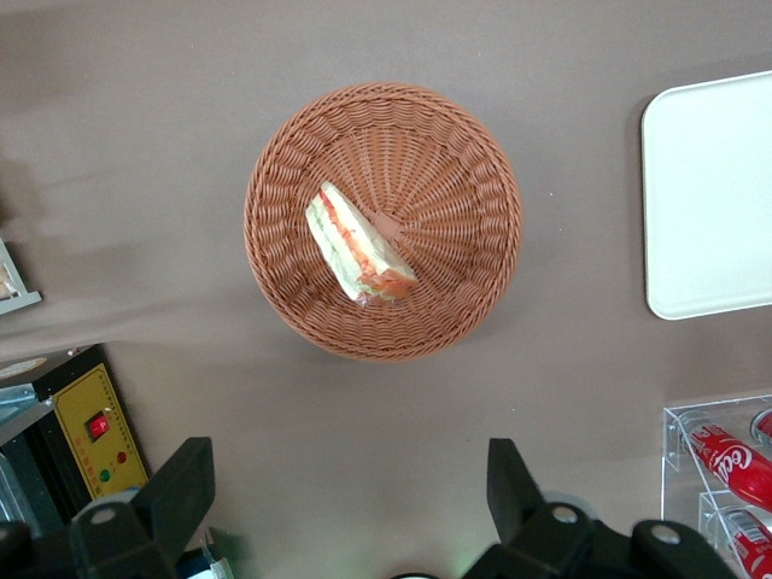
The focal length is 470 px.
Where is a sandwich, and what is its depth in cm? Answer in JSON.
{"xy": [356, 247], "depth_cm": 44.3}
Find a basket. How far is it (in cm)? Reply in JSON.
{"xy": [458, 180], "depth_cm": 51.8}
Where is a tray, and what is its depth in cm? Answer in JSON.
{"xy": [712, 192], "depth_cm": 53.5}
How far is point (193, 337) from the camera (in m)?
0.583
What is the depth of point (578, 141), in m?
0.523
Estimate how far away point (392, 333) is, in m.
0.545
